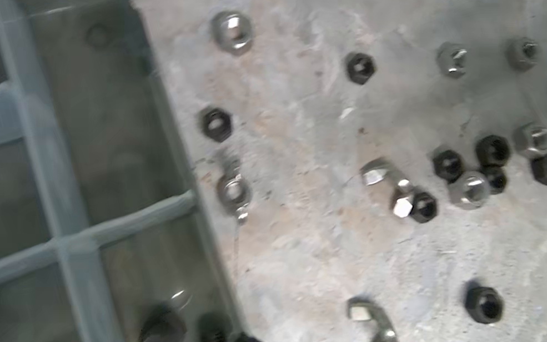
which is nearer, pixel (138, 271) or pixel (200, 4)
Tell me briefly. Pixel (138, 271), by the look of it.
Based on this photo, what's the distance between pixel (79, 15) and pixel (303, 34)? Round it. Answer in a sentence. I get 15 cm.
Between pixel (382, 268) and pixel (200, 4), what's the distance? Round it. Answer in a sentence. The distance is about 21 cm.
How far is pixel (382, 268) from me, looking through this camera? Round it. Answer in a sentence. I'd estimate 25 cm.
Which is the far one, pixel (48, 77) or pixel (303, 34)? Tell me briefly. Farther: pixel (303, 34)
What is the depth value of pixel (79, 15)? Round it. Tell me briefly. About 25 cm from the camera.
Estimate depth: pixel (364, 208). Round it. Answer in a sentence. The depth is 25 cm.
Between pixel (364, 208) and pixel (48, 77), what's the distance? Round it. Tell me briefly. Roughly 22 cm.
